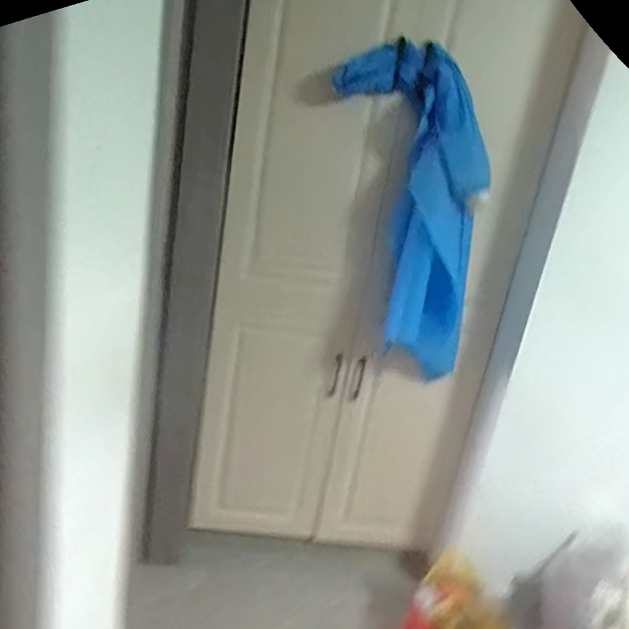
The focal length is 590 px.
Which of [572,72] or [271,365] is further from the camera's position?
[271,365]

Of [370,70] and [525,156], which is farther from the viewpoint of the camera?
[525,156]

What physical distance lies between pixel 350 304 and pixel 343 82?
57.1 cm

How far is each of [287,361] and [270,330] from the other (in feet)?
0.354

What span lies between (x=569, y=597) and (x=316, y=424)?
31.22 inches

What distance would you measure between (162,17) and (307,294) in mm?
1089

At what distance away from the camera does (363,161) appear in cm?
152.2

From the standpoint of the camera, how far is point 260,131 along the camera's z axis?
146.2 cm

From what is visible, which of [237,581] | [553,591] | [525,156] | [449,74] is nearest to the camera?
[553,591]

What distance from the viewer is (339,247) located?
1.602 meters

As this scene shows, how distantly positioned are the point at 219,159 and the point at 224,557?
116.7 cm

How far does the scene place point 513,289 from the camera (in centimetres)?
159.1

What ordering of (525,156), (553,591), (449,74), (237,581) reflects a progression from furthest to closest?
1. (237,581)
2. (525,156)
3. (449,74)
4. (553,591)

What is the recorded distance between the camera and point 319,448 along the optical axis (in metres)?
1.763

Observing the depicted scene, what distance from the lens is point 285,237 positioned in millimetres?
1538

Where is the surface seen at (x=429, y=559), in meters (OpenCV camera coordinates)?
(0.347, 0.738, 1.770)

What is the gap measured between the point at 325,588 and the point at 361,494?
0.983ft

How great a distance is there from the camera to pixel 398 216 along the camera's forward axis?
4.890ft

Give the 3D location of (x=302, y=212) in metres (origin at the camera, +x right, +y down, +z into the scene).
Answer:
(-0.030, -0.267, 1.535)

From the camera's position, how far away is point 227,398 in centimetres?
170.7

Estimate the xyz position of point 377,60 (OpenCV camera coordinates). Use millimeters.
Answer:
(149, -599, 1384)

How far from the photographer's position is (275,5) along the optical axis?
55.31 inches
